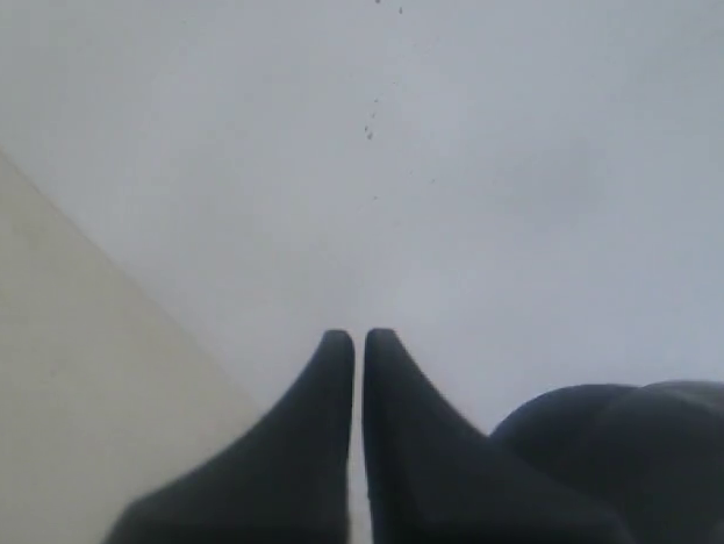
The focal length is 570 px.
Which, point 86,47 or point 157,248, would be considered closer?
point 86,47

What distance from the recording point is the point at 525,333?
73.0 centimetres

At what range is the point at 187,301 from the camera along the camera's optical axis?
2.274 ft

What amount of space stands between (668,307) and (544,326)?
0.448ft

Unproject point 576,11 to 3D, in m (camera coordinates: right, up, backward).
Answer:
(0.211, 0.256, -0.554)

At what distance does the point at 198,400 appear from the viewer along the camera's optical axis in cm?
64.0

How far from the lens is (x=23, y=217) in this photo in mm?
569

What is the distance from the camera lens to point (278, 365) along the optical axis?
73.6 cm

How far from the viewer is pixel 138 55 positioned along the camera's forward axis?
585 millimetres

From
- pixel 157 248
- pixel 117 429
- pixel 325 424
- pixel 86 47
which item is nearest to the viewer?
pixel 325 424

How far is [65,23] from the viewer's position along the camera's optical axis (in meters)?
0.57

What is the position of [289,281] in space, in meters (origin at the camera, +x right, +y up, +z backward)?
(-0.087, -0.012, -0.694)

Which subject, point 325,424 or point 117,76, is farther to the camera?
point 117,76

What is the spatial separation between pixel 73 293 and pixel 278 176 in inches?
9.46

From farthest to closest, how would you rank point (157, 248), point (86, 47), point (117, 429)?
point (157, 248) → point (86, 47) → point (117, 429)

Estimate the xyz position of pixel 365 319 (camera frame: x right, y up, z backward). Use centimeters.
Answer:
(0.4, -5.9, -72.0)

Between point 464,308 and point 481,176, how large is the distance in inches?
6.87

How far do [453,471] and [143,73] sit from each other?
24.44 inches

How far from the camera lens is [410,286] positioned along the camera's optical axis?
2.322ft

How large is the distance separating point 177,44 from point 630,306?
569 mm

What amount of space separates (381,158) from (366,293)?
0.17 m

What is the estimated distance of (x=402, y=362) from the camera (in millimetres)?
99

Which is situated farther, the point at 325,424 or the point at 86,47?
the point at 86,47
